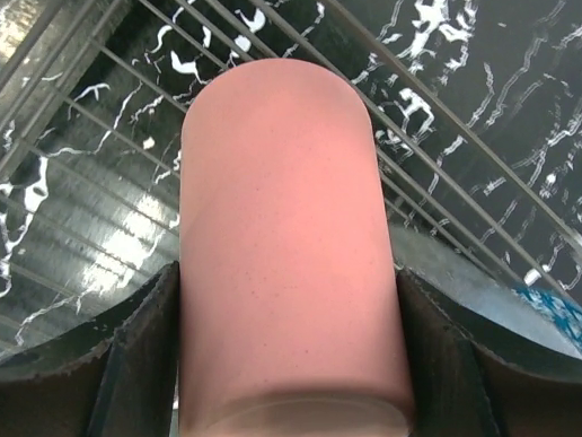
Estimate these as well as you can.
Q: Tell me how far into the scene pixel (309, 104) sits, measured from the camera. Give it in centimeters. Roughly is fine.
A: 14
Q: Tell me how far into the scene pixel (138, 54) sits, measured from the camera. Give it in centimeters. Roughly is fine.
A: 24
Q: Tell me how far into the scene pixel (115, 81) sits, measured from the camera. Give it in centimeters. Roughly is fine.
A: 24
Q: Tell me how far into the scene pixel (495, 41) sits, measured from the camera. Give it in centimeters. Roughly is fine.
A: 29
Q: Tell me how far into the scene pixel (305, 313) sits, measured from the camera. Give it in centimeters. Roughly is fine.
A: 11
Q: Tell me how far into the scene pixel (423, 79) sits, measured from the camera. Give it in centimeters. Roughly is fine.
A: 28
